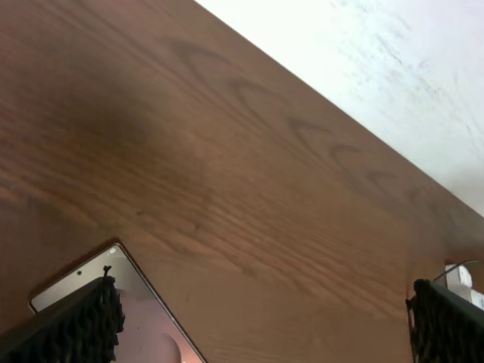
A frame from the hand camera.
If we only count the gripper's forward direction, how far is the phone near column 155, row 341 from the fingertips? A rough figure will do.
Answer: To be level with the phone near column 155, row 341, the gripper must still advance 13cm.
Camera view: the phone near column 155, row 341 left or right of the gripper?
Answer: Measured against the claw, the phone near column 155, row 341 lies left.
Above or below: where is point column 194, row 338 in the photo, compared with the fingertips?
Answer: Point column 194, row 338 appears below the fingertips in the photo.
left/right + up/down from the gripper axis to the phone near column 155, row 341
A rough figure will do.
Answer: Aligning the claw with the phone near column 155, row 341 in the end effector's frame takes 11cm to the left and 18cm down.
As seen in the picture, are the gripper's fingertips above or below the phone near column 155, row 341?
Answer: The gripper's fingertips appear above the phone near column 155, row 341 in the picture.
